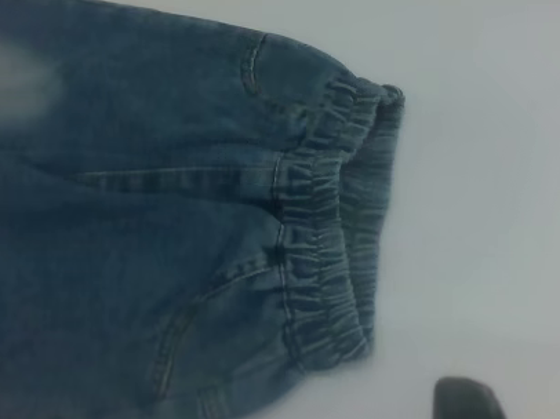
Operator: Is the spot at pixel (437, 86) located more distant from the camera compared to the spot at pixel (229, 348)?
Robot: Yes
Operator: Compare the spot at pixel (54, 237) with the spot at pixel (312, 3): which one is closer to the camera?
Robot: The spot at pixel (54, 237) is in front.
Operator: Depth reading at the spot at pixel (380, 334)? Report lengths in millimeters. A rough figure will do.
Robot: About 495 mm from the camera.
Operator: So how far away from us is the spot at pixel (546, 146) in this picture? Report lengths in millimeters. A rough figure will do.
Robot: Around 585 mm.
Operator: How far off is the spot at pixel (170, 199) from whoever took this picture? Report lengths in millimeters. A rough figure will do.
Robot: Approximately 556 mm.
